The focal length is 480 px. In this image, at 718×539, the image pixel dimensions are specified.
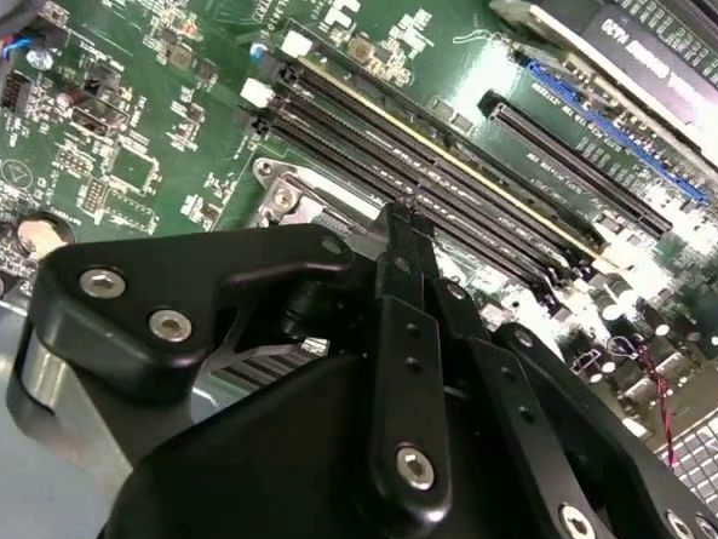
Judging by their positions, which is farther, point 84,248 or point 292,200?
point 292,200

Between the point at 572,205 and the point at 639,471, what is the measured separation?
0.129m

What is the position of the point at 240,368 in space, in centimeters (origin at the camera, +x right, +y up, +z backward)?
(-5.9, -4.9, -24.1)

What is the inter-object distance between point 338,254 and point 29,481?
0.290 metres

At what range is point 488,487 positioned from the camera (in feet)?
0.249

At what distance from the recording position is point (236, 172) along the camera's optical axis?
191 mm

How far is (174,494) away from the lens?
5.6cm

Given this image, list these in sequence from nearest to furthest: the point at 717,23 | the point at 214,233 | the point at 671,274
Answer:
the point at 214,233 → the point at 717,23 → the point at 671,274

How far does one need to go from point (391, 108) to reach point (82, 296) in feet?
0.431

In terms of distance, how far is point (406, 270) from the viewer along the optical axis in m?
0.121

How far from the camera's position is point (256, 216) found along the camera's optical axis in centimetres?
19.5

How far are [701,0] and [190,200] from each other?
0.197 metres

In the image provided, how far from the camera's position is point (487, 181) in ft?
0.608

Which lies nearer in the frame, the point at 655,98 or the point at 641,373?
the point at 655,98

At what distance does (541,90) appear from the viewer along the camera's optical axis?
0.171 m

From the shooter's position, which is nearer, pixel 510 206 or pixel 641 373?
pixel 510 206

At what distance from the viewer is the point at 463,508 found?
0.070 metres

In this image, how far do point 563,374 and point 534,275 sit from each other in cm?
10.0

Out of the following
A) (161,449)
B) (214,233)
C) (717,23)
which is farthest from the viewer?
(717,23)

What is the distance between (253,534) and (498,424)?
44 mm

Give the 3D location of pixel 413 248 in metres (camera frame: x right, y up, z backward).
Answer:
(0.016, 0.006, -0.137)

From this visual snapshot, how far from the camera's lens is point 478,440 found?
0.278ft

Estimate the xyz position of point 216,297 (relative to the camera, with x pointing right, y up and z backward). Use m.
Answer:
(-0.025, -0.005, -0.083)
